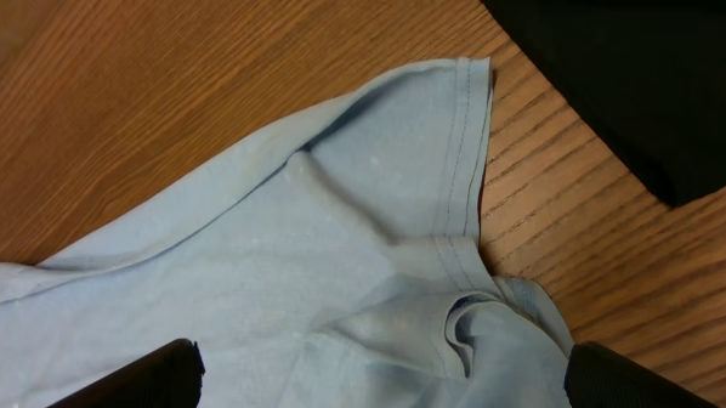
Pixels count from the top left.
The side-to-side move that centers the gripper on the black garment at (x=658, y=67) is 114mm right.
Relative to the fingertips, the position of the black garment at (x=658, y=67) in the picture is higher.
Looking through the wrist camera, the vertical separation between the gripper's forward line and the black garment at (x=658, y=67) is 60mm up.
